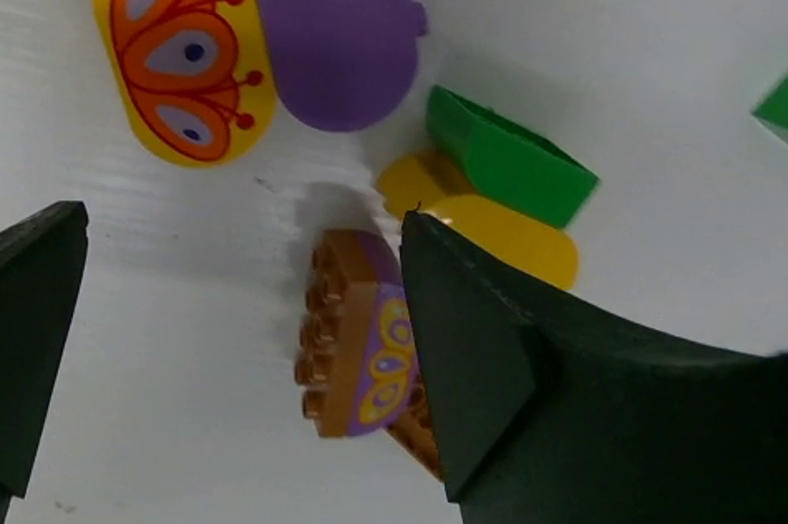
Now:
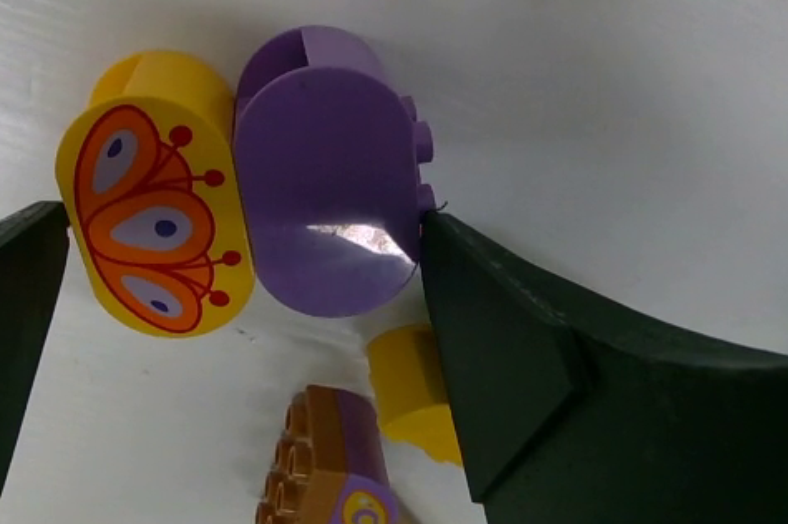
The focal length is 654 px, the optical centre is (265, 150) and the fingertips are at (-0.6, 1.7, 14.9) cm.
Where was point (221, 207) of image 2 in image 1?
[243, 27]
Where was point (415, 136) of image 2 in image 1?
out of view
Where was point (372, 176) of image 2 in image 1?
out of view
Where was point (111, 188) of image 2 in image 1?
[144, 14]
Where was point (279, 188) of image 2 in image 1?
[294, 3]
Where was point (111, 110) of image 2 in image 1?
out of view
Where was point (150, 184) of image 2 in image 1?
[178, 8]
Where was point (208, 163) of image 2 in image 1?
out of view
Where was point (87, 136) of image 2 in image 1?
out of view
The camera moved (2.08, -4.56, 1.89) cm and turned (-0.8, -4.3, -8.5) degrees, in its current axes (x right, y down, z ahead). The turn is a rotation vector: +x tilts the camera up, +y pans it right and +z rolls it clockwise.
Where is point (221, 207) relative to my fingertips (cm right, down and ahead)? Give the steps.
Match in image 1: (243, 27)
Lens distortion: small
Without the rotation = (243, 27) rotated by (0.8, 4.3, 8.5) degrees = (311, 19)
Parallax in y = 19 - 207 = -188 px
Pixels from centre = 19 - 150 = -131 px
Depth = (focal length × move down - pixels from centre × move ahead) / parallax = (654 × (-4.56) - (-131) × 1.89) / (-188) = (-2982.24 - (-247.59)) / (-188) = -2734.65 / (-188) = 14.5 cm
Right of the camera = (x - centre x) × depth / focal length = (221 - 265) × 14.5 / 654 = -1.0 cm
Down from the camera = (y - centre y) × depth / focal length = (207 - 150) × 14.5 / 654 = 1.3 cm
From the fingertips = (right, down, depth) - fingertips = (-1.0, 1.3, 14.5) - (-0.6, 1.7, 14.9) = (-0.4, -0.4, -0.4) cm
Is that point where the fingertips would close? yes
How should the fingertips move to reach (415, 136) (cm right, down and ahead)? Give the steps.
Match in image 1: out of view, so can't triangulate
Depth by eye ≈ 14.0 cm
Right of the camera = (x - centre x) × depth / focal length = (415 - 265) × 14.0 / 654 = 3.2 cm
Down from the camera = (y - centre y) × depth / focal length = (136 - 150) × 14.0 / 654 = -0.3 cm
From the fingertips = (right, down, depth) - fingertips = (3.2, -0.3, 14.0) - (-0.6, 1.7, 14.9) = (3.8, -2.0, -0.9) cm
Is that point where the fingertips would close? no
